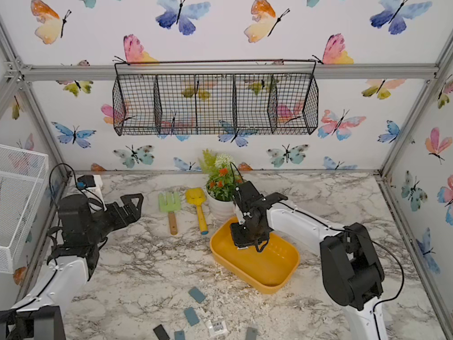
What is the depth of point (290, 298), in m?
0.933
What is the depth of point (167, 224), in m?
1.085
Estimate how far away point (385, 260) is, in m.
1.008
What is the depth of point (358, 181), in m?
1.215
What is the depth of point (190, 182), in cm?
122.4
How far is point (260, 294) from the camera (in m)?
0.941
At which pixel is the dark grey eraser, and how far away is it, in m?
(160, 333), 0.868 m
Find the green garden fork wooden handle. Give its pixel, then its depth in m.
(170, 204), 1.146 m
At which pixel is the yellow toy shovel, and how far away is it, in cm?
(196, 196), 113.6 cm
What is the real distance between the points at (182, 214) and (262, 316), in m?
0.414
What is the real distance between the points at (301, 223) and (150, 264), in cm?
50.5
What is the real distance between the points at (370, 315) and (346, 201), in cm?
60.8
